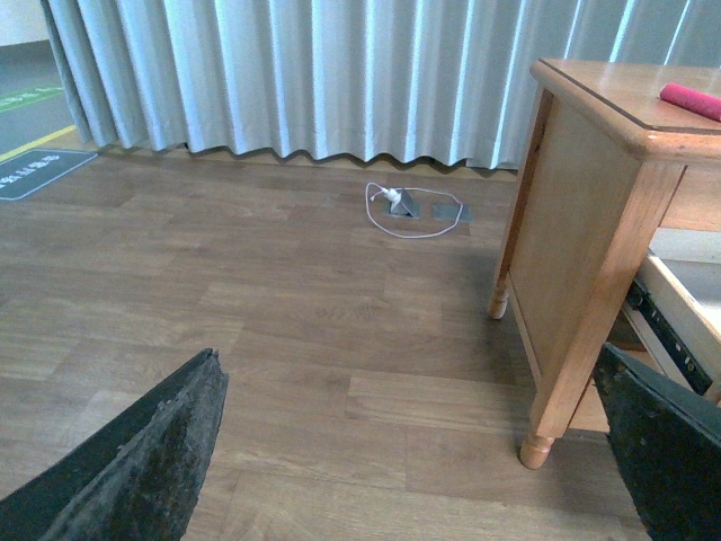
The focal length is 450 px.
Relative to the camera, pixel (132, 144) sits at a depth of 1.78 m.
Between pixel (30, 157) and pixel (45, 284), the more distant from the lens is pixel (30, 157).
The distance separating pixel (132, 144) and pixel (590, 49) is roughly 1.71 m.
The camera is separated from pixel (261, 514) by 0.61 m.
